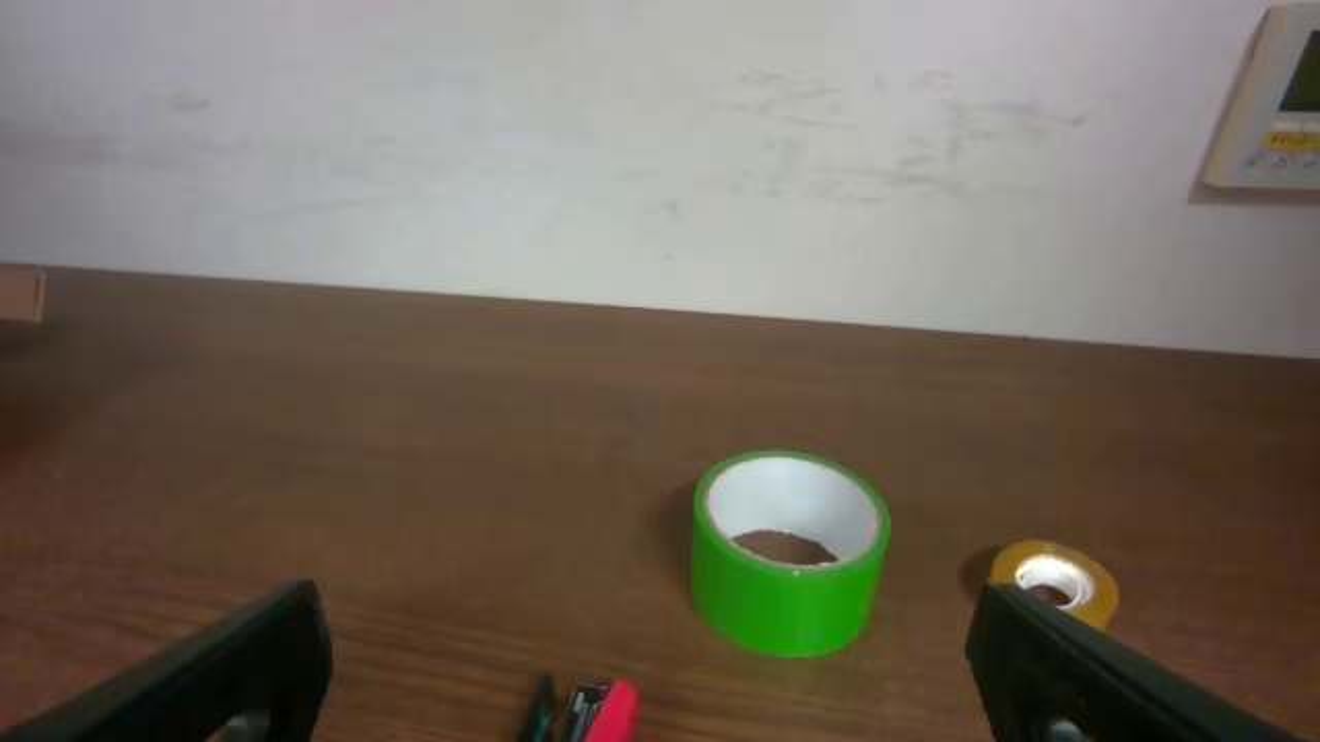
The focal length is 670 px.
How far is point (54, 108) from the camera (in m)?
0.64
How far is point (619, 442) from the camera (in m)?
0.44
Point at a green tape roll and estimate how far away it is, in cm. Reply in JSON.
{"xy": [790, 609], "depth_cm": 28.1}
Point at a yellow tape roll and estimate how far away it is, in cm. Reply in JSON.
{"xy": [1046, 567], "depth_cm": 32.4}
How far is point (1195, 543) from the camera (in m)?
0.36
